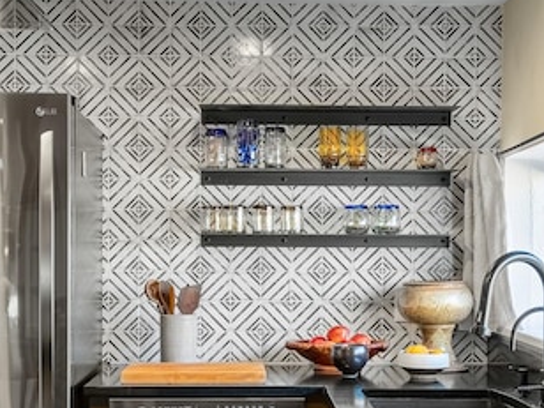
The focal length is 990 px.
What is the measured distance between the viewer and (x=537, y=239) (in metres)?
3.97

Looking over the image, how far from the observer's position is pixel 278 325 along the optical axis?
4.13m

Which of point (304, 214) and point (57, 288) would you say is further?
point (304, 214)

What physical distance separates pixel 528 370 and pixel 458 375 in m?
0.51

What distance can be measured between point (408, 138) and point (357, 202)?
1.14ft

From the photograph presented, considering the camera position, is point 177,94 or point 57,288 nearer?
point 57,288

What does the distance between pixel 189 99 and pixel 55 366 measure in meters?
1.40

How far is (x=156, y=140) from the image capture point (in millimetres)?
4139

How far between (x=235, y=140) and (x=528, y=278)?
1302mm

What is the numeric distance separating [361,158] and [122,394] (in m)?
1.40

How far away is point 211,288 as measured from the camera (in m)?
4.12

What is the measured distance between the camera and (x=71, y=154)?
3300 mm

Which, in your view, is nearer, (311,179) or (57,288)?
(57,288)

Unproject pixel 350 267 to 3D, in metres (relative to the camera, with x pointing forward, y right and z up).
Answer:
(4.15, 0.33, -0.27)

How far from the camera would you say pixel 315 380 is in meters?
3.56

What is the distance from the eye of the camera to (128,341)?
410 centimetres

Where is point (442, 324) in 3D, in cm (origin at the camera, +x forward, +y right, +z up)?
(385, 67, -47)

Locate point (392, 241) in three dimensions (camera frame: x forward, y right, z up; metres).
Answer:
(4.12, 0.51, -0.16)

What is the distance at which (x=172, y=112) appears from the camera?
163 inches

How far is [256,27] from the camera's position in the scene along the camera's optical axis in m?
4.19

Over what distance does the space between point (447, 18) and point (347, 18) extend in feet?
1.39
